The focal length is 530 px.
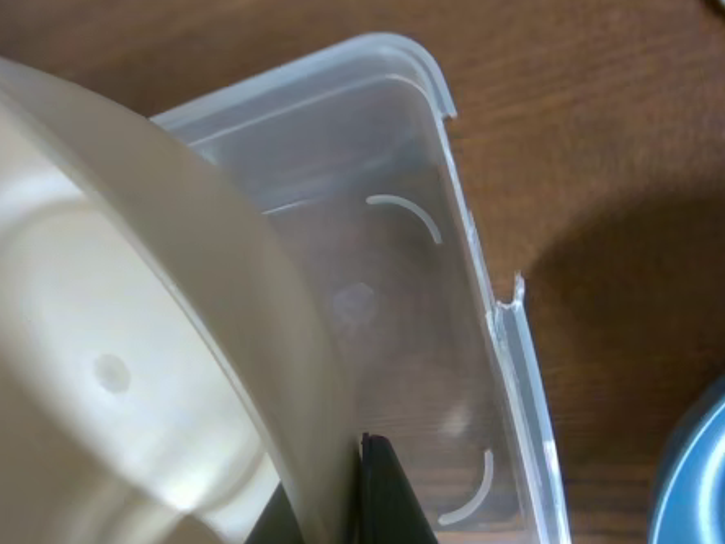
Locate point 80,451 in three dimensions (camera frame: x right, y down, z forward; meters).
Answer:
(-0.082, 0.052, 0.148)

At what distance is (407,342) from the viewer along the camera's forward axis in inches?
9.43

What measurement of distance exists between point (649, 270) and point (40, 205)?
0.697 ft

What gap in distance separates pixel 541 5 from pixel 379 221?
0.376 ft

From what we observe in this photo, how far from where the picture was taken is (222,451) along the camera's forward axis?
138 mm

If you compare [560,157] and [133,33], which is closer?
[560,157]

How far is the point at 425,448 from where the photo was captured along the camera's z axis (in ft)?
0.771

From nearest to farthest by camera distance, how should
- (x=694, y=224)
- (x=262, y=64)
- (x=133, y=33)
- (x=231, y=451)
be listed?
(x=231, y=451) < (x=694, y=224) < (x=262, y=64) < (x=133, y=33)

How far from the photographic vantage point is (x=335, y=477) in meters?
0.075

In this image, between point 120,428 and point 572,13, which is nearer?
point 120,428

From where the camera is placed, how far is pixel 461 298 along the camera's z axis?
0.234 m

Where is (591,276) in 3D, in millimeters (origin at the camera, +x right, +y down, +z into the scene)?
(93, 2, 220)

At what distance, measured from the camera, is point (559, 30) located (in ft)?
0.750

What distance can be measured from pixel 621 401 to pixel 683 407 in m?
0.021

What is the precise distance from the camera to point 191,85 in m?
0.278

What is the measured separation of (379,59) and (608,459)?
175mm

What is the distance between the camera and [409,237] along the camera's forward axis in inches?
9.53

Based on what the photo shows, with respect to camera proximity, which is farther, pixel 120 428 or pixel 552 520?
pixel 552 520

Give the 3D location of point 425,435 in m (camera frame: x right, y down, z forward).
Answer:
(0.027, 0.072, 0.235)

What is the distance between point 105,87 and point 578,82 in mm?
248

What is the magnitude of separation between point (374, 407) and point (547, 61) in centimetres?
16.8

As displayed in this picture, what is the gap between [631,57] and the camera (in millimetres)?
220

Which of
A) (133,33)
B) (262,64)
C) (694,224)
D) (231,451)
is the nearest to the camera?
(231,451)
